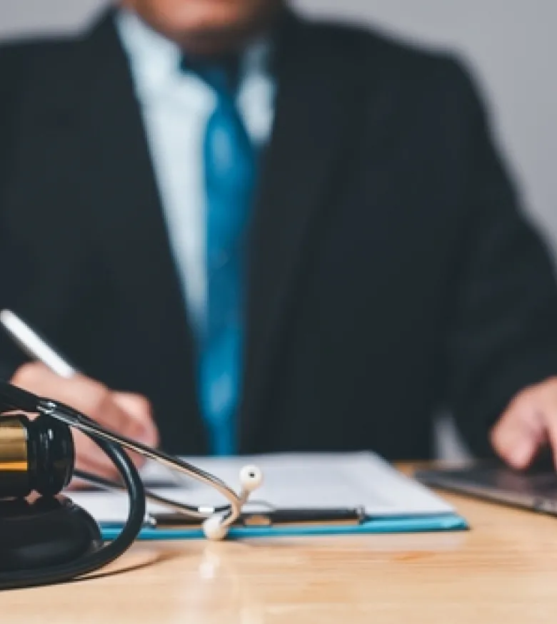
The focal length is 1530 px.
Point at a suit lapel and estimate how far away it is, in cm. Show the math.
Location: (120, 198)
Opposite edges: (77, 45), (198, 448)
Span in pixels = sqrt((198 - 77)**2 + (448 - 45)**2) = 421 px
Physical span ~ 38.2 cm
Depth = focal length * physical span / span in pixels = 1530 * 38.2 / 421 = 138.8 cm
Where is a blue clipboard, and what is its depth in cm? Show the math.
Location: (312, 530)
Opposite edges: (103, 536), (466, 522)
Span in pixels = sqrt((466 - 103)**2 + (536 - 522)**2) = 363 px
Physical span ~ 21.2 cm
Depth = focal length * physical span / span in pixels = 1530 * 21.2 / 363 = 89.4 cm
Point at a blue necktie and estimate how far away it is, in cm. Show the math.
Location: (225, 258)
Opposite edges: (222, 452), (225, 67)
Span in pixels = sqrt((225 - 222)**2 + (452 - 67)**2) = 385 px
Physical span ~ 34.9 cm
Depth = focal length * physical span / span in pixels = 1530 * 34.9 / 385 = 138.7 cm
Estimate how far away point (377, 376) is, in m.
1.441
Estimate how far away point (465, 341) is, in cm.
141.9
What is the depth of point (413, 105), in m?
1.498
